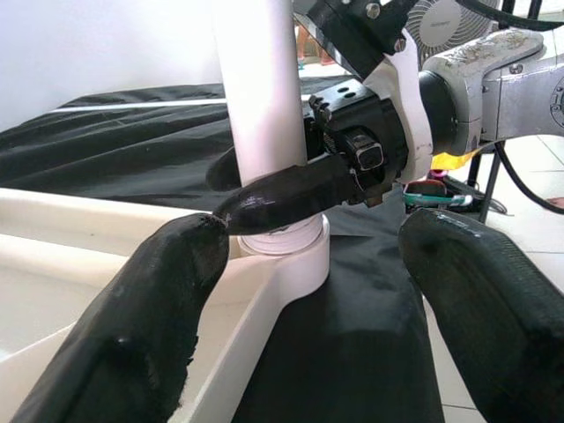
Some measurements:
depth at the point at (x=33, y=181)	46.9 centimeters
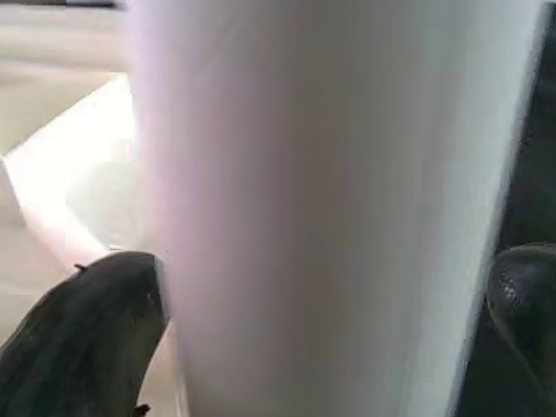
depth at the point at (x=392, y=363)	6.7 centimeters
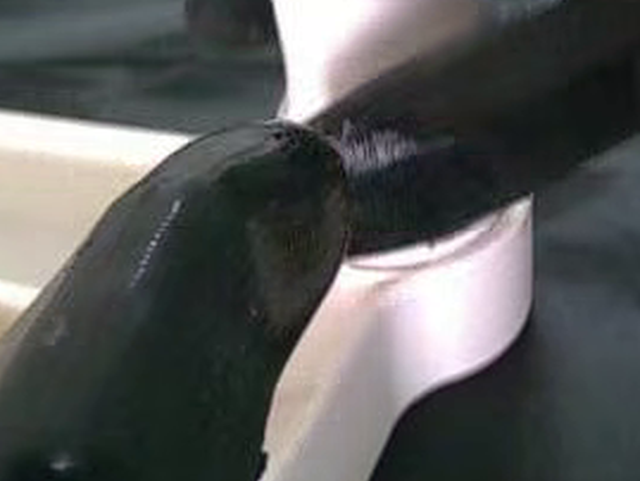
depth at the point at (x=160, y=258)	7.1 centimeters
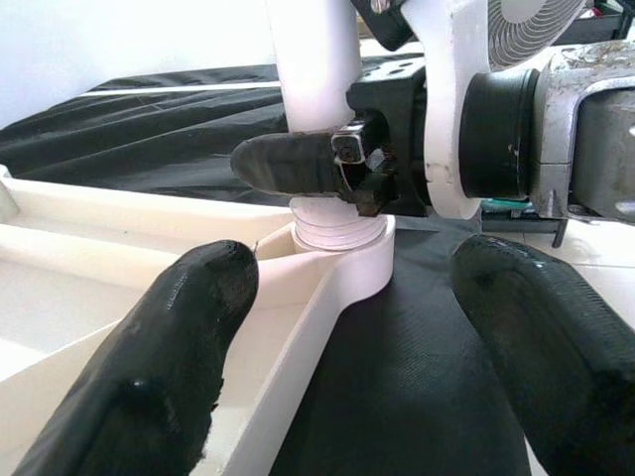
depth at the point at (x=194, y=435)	6.6 centimeters
